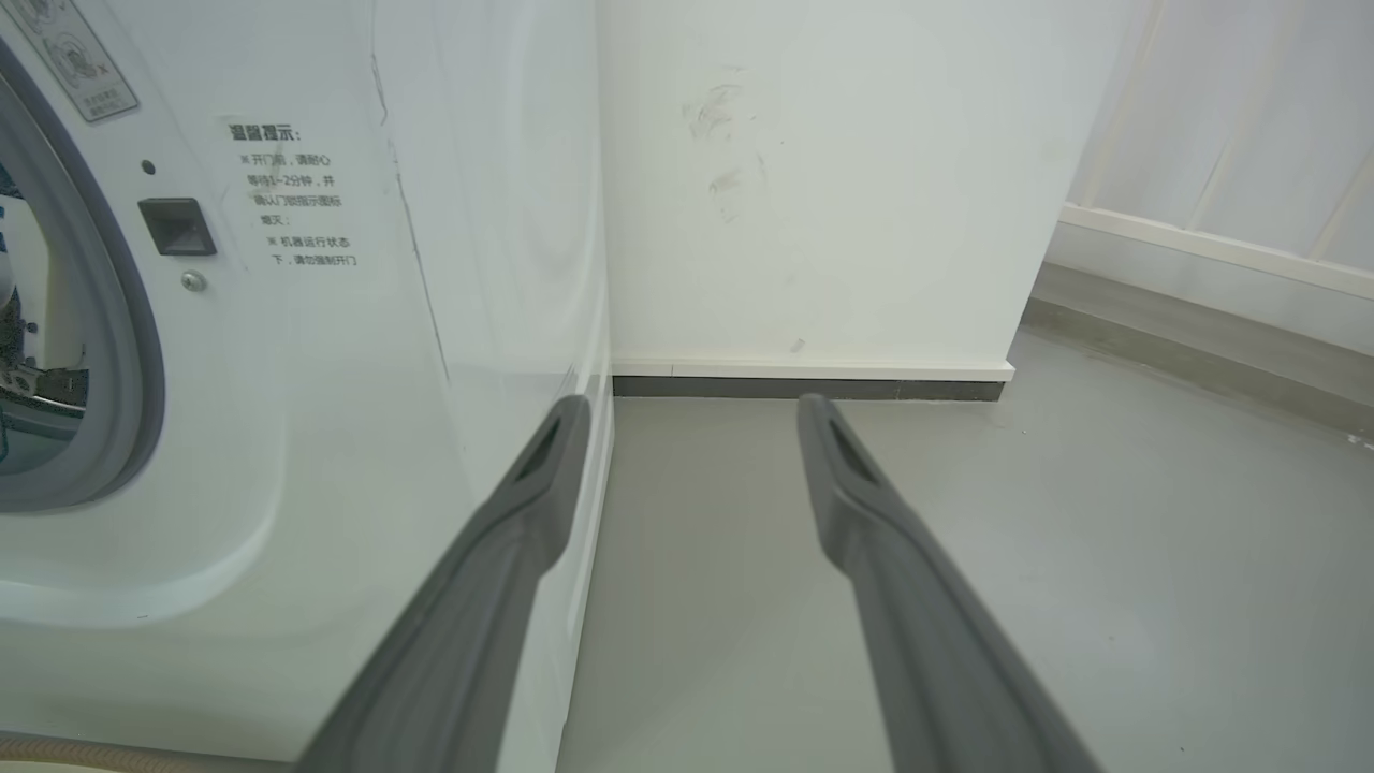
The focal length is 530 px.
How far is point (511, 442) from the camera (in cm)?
30.4
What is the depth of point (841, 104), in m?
0.703
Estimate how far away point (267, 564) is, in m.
0.276
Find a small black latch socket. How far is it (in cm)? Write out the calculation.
Location: (174, 218)
Edge pixels: (166, 199), (188, 255)
Size in the image = √((188 - 166)² + (255 - 199)²) = 60 px
Actual size ≈ 2.1 cm
Distance = focal length × actual size / size in the image = 530 × 2.1 / 60 = 18.6 cm
